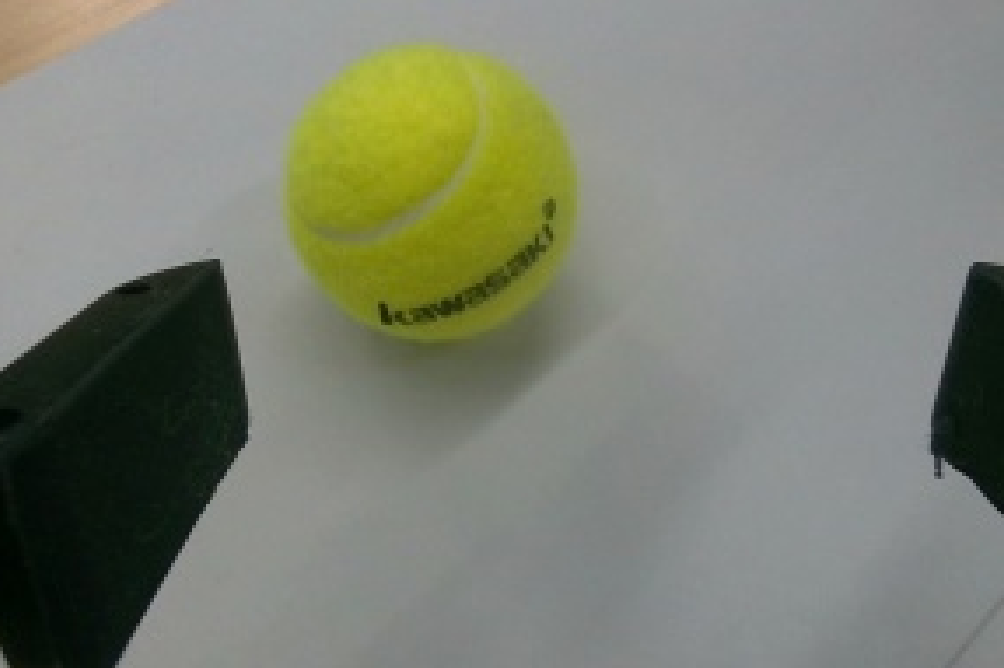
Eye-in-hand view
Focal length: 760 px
gripper aperture needed for the yellow tennis ball at column 432, row 194? Measure in cm. Roughly is fine. Just the number. 6
